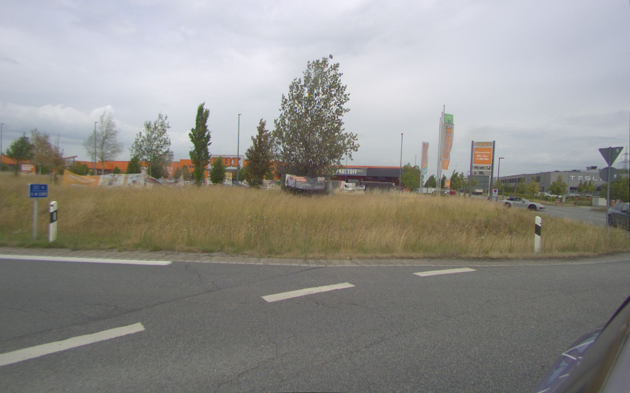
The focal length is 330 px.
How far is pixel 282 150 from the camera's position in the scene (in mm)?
26131

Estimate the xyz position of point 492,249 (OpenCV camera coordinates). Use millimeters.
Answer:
(4656, 1401, 8344)

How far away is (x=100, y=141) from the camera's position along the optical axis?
36686mm

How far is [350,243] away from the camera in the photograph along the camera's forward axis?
8.65 meters

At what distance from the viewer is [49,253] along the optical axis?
6.53 m

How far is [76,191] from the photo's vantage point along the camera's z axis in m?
17.1

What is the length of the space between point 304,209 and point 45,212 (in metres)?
10.3

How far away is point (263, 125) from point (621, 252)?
25.0m

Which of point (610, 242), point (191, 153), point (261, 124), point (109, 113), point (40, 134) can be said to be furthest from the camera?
point (40, 134)

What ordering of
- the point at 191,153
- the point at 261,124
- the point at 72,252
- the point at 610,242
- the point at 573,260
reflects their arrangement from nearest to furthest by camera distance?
the point at 72,252
the point at 573,260
the point at 610,242
the point at 191,153
the point at 261,124

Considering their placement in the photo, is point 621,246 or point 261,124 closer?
point 621,246

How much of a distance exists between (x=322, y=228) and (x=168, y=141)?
75.7 feet

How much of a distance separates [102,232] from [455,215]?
1281cm

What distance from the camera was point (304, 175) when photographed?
23966 millimetres

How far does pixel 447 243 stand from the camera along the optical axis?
8945 millimetres

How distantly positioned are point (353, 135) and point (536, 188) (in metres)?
67.1

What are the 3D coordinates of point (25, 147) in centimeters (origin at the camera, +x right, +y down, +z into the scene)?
(-2889, -442, 3294)

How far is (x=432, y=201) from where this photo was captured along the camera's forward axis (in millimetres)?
15051

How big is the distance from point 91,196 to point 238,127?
24519 millimetres

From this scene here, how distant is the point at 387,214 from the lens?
38.7ft

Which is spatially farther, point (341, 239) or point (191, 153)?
point (191, 153)

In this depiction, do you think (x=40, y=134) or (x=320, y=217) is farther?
(x=40, y=134)

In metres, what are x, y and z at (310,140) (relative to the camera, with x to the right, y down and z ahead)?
(-0.03, -3.44, 22.06)
